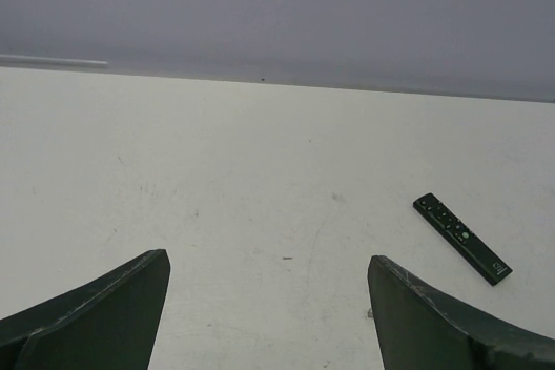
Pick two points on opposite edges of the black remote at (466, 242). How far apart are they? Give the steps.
True size ≈ 14.7 cm
Opposite edges: (420, 197), (502, 278)
Size in the image = √((502 - 420)² + (278 - 197)²) = 115 px
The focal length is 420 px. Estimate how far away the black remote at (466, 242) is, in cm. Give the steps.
Distance = focal length × true size / size in the image = 420 × 14.7 / 115 = 53.7 cm
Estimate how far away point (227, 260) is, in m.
0.475
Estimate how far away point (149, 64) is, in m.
0.688
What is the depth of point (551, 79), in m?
0.859
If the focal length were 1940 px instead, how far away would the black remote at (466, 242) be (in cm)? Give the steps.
Distance = focal length × true size / size in the image = 1940 × 14.7 / 115 = 248.0 cm
